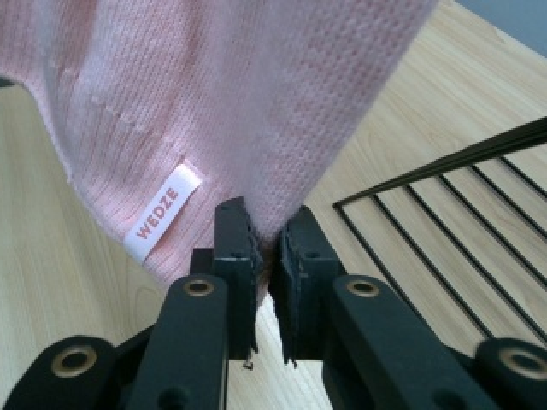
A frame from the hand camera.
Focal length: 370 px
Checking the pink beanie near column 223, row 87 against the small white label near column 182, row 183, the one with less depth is the pink beanie.
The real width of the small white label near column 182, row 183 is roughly 1.2 cm.
